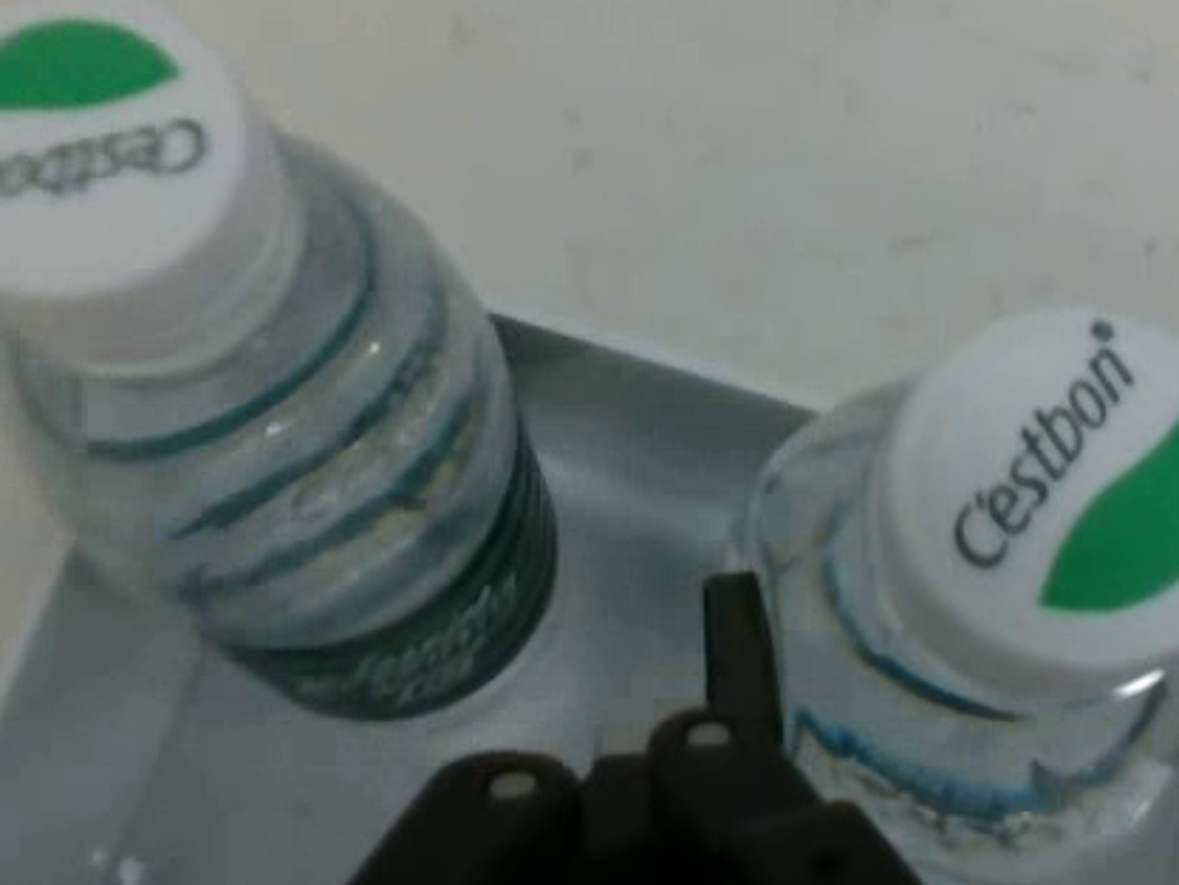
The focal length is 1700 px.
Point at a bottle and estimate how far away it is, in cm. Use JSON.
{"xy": [275, 434], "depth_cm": 18.9}
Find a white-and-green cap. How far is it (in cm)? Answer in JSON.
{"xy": [106, 182], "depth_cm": 15.3}
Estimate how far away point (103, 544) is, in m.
0.209
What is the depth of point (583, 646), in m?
0.329
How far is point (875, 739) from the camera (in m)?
0.176
